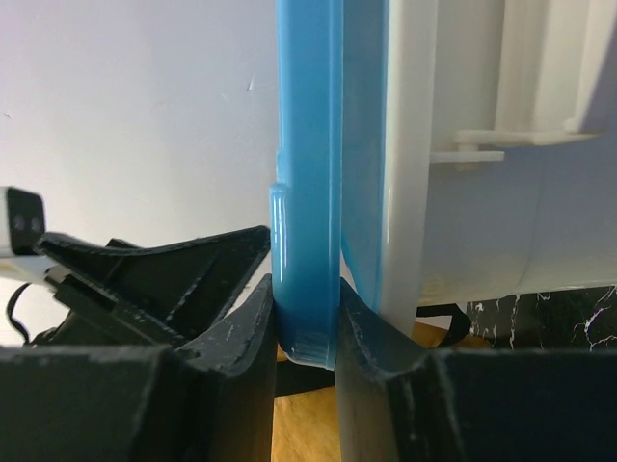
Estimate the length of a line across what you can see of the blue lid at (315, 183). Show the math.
Actual size ≈ 1.8 cm
Endpoints: (277, 183), (340, 184)
Apparent size = √((340 − 277)² + (184 − 183)²) = 63 px
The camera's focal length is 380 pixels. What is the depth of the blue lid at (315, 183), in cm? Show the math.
Depth = focal length × actual size / apparent size = 380 × 1.8 / 63 = 10.9 cm
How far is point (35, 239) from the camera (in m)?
0.24
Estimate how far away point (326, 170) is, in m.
0.10
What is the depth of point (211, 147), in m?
0.48
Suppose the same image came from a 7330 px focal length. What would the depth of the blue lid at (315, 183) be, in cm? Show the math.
Depth = focal length × actual size / apparent size = 7330 × 1.8 / 63 = 209.4 cm
